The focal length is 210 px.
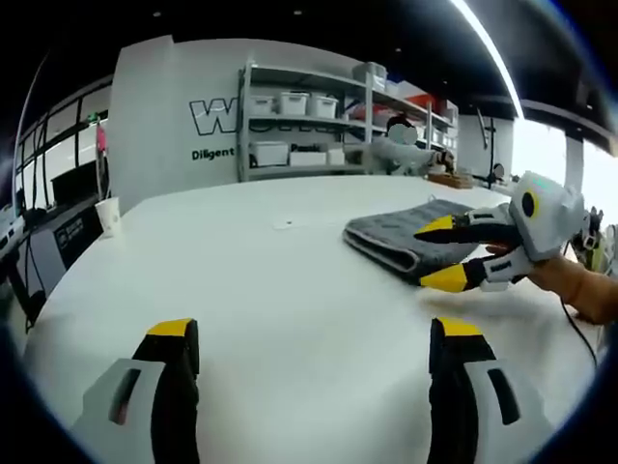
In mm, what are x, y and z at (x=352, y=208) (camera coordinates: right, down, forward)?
(98, -60, 501)

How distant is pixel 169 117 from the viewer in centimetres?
165.9

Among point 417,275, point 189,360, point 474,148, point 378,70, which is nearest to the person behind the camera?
point 189,360

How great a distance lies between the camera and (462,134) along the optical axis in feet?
14.000

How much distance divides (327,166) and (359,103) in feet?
4.695

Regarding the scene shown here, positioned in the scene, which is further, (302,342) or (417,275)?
(417,275)

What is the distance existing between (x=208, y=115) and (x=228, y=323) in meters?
2.568

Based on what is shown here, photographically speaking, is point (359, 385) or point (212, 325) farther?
point (212, 325)

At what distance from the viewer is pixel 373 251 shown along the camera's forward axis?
26.6 centimetres

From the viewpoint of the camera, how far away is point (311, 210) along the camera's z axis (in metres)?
0.477

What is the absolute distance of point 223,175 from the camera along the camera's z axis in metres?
2.282

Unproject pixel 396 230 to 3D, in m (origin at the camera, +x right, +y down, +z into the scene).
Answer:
(0.125, -0.003, 0.291)

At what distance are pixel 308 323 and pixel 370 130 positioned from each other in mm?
2549

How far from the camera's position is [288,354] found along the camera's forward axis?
134 millimetres

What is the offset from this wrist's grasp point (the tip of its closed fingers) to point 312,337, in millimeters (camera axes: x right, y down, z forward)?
(2, 34, 25)

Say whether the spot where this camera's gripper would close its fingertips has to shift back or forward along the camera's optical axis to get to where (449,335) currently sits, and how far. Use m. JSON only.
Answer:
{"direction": "back", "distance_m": 0.050}

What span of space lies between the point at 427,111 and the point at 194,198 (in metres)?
3.813

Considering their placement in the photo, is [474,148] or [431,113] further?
[474,148]

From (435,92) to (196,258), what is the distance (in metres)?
5.527

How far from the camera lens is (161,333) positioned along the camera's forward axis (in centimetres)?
6.9

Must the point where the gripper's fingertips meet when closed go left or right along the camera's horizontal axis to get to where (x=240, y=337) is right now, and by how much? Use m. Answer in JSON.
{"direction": "left", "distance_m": 0.056}

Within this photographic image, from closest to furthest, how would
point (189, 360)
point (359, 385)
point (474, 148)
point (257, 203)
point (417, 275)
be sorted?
point (189, 360) < point (359, 385) < point (417, 275) < point (257, 203) < point (474, 148)

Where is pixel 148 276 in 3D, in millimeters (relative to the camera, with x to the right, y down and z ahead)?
(-219, 59, 203)

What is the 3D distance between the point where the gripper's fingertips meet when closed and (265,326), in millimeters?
60

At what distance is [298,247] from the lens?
0.980ft

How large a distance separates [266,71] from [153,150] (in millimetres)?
1553

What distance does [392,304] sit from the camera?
184 mm
